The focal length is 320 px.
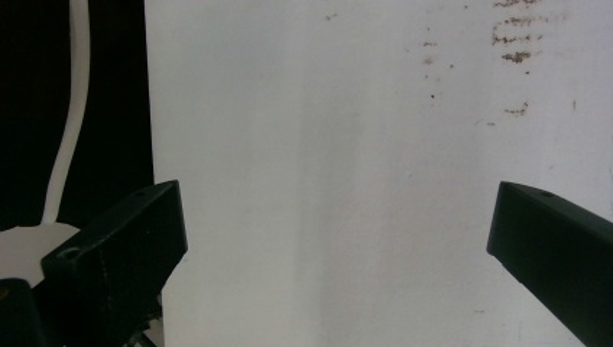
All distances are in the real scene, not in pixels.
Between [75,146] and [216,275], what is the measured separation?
6.58 inches

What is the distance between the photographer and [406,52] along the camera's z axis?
0.644 feet

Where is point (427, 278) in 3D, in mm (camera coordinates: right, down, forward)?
(81, 70, 209)

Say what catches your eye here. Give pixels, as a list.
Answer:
- white cable [71, 109]

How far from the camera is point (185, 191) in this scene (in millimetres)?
214

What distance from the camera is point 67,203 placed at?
28.7cm

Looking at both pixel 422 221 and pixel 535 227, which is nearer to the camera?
pixel 535 227

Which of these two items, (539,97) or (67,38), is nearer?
(539,97)

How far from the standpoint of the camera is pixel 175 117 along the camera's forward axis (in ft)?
0.686

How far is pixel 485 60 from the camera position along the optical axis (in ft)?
0.636

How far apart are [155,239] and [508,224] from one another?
0.316 feet

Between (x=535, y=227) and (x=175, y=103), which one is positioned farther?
(x=175, y=103)

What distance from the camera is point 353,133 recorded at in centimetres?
20.3

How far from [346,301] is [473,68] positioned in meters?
0.172

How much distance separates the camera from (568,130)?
0.195m

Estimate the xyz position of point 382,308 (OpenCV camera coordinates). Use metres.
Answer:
(0.052, 0.092, 0.213)

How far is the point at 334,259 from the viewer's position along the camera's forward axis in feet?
0.694

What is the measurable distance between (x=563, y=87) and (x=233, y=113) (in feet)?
0.680
